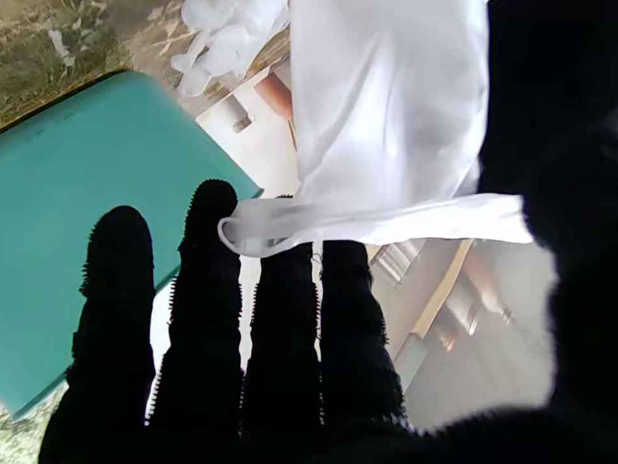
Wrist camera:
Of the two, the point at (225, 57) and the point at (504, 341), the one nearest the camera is the point at (225, 57).
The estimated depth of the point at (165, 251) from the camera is 24 centimeters.
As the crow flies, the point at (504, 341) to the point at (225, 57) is 95 centimeters.
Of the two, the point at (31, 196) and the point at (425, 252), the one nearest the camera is the point at (31, 196).
